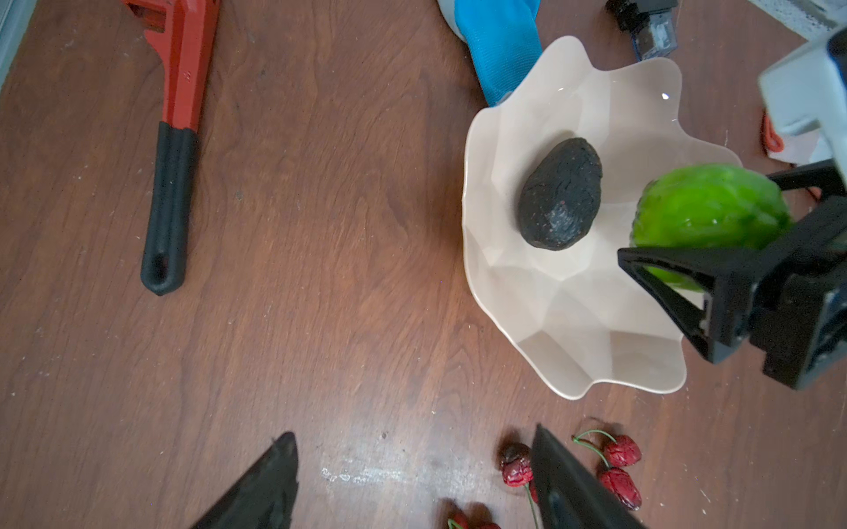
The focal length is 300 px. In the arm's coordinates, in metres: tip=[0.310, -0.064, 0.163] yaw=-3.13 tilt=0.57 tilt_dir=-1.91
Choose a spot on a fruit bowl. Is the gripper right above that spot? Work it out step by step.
Fruit bowl: at (589, 329)
Spot straight below the gripper: (372, 354)
Error right in the image ≈ 0.182 m
Error up in the image ≈ 0.016 m
Image right, in the arm's axes = (cos(yaw), sin(yaw)) = (cos(-3.13), sin(-3.13)) = (-1.000, -0.012)
Image up, in the arm's axes = (-sin(yaw), cos(yaw)) = (0.012, -1.000)
Move = error right × image right + error up × image up = 0.182 × (-1.000, -0.012) + 0.016 × (0.012, -1.000) = (-0.182, -0.018) m
Target = tip + move = (0.310, -0.064) + (-0.182, -0.018) = (0.128, -0.082) m
Length of the move = √((-0.182)² + (-0.018)²) = 0.183 m
Lined up (within 0.02 m)? 0.183 ≥ 0.02, so no
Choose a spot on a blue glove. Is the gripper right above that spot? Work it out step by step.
Blue glove: at (495, 24)
Spot straight below the gripper: (372, 354)
Error right in the image ≈ 0.104 m
Error up in the image ≈ 0.266 m
Image right, in the arm's axes = (cos(yaw), sin(yaw)) = (cos(-3.13), sin(-3.13)) = (-1.000, -0.012)
Image up, in the arm's axes = (-sin(yaw), cos(yaw)) = (0.012, -1.000)
Move = error right × image right + error up × image up = 0.104 × (-1.000, -0.012) + 0.266 × (0.012, -1.000) = (-0.101, -0.267) m
Target = tip + move = (0.310, -0.064) + (-0.101, -0.267) = (0.209, -0.331) m
Length of the move = √((-0.101)² + (-0.267)²) = 0.285 m
Lined up (within 0.02 m)? 0.285 ≥ 0.02, so no
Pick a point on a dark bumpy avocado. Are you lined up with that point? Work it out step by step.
Dark bumpy avocado: at (560, 195)
Spot straight below the gripper: (372, 354)
Error right in the image ≈ 0.131 m
Error up in the image ≈ 0.112 m
Image right, in the arm's axes = (cos(yaw), sin(yaw)) = (cos(-3.13), sin(-3.13)) = (-1.000, -0.012)
Image up, in the arm's axes = (-sin(yaw), cos(yaw)) = (0.012, -1.000)
Move = error right × image right + error up × image up = 0.131 × (-1.000, -0.012) + 0.112 × (0.012, -1.000) = (-0.130, -0.114) m
Target = tip + move = (0.310, -0.064) + (-0.130, -0.114) = (0.180, -0.178) m
Length of the move = √((-0.130)² + (-0.114)²) = 0.173 m
Lined up (within 0.02 m)? 0.173 ≥ 0.02, so no
